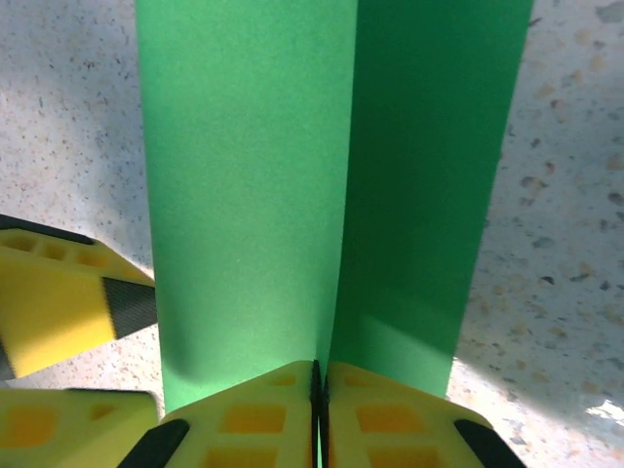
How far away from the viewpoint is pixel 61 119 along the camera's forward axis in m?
0.200

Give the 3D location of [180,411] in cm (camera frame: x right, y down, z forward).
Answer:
(-2.3, 3.0, 6.6)

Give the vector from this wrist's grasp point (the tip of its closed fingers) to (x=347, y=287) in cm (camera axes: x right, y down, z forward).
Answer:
(0.8, -2.1, 1.1)

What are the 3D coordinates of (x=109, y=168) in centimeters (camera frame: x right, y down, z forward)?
(-9.7, -3.3, 18.1)

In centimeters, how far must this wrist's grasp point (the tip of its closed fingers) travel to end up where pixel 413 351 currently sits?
2.7

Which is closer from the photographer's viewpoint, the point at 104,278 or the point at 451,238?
the point at 451,238

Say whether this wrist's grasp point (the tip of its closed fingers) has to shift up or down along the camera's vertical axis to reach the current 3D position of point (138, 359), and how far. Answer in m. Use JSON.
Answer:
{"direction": "down", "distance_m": 0.032}

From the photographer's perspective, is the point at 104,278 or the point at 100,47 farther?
the point at 100,47

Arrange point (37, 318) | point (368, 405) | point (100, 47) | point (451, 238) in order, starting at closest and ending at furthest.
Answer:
point (368, 405) → point (451, 238) → point (37, 318) → point (100, 47)

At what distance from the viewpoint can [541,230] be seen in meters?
0.080

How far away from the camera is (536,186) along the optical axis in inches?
3.11

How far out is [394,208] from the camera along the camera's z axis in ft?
0.307

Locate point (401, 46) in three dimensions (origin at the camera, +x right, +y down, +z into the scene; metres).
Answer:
(0.019, -0.043, 0.084)

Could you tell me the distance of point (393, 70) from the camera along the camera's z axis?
8.6 cm

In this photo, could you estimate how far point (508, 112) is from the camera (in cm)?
7.9

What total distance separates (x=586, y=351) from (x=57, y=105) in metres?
0.247

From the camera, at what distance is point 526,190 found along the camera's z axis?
80 mm

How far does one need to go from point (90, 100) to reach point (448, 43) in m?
0.168

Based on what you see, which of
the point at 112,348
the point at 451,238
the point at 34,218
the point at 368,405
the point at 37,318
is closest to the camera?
the point at 368,405

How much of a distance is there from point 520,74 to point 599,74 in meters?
0.013

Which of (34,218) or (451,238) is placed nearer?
(451,238)

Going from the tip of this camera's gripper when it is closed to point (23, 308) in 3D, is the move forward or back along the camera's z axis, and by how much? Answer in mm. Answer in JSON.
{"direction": "forward", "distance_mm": 39}

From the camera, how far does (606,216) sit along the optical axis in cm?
7.3

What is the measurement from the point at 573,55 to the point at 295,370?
8.3 cm

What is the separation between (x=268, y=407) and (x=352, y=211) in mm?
51

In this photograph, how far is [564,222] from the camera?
77 mm
